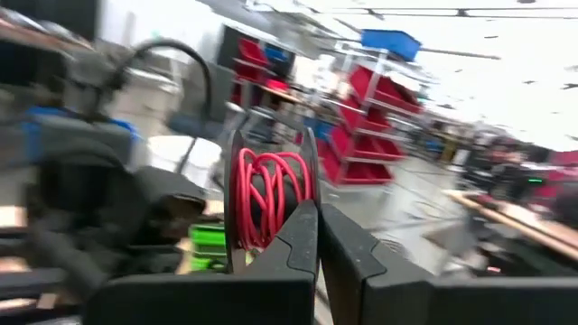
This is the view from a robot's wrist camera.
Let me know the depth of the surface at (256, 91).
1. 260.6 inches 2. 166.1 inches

2

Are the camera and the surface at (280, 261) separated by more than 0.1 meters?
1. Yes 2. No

2

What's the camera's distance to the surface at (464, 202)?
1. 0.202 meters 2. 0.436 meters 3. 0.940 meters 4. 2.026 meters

4

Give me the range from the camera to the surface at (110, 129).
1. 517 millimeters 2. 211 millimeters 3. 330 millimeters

2

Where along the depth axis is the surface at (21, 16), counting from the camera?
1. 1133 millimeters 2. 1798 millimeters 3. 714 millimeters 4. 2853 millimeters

2

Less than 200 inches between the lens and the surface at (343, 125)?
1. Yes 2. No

1

